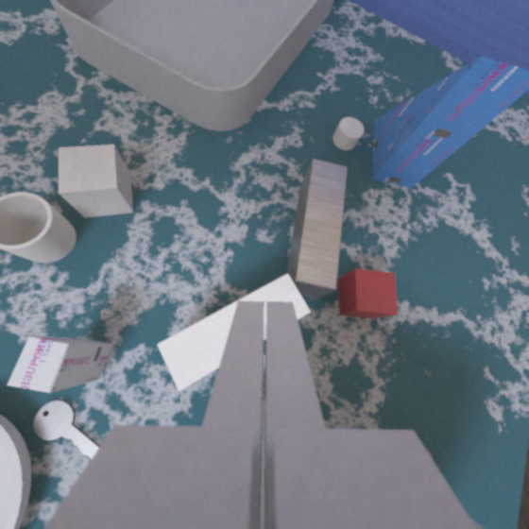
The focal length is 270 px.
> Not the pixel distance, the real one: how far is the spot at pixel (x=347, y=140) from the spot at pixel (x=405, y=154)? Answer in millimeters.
63
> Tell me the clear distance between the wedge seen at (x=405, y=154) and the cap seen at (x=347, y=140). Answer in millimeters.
21
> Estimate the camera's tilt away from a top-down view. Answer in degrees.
19
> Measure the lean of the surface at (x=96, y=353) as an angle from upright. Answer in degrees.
0
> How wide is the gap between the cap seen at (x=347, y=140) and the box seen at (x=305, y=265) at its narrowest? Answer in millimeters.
60
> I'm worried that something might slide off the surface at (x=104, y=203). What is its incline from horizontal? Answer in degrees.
90
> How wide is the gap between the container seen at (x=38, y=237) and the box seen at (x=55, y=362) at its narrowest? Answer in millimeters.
68
